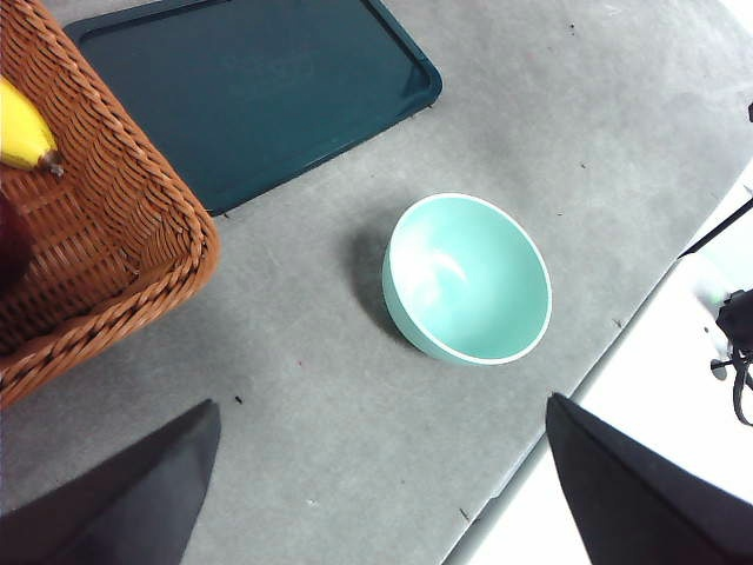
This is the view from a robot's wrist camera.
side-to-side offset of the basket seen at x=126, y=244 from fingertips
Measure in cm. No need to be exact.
The left/right displacement of the basket seen at x=126, y=244 relative to the tool tip is 15 centimeters left.
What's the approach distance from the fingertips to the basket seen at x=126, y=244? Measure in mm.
To be level with the basket seen at x=126, y=244, the gripper must still advance 193 millimeters.
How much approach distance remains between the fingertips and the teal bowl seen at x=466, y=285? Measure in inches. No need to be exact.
Depth-wise, along the approach, the teal bowl seen at x=466, y=285 lies in front of the fingers by 11 inches.
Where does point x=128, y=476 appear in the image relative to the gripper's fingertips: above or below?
In the image, point x=128, y=476 is below the gripper's fingertips.
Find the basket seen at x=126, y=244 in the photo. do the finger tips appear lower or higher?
The finger tips are lower in the photo.
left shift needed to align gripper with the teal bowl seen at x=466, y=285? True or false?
false
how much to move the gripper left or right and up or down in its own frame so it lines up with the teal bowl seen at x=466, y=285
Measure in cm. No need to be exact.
To line the gripper up with the teal bowl seen at x=466, y=285 in its own frame, it should move 6 centimeters right and 7 centimeters down.
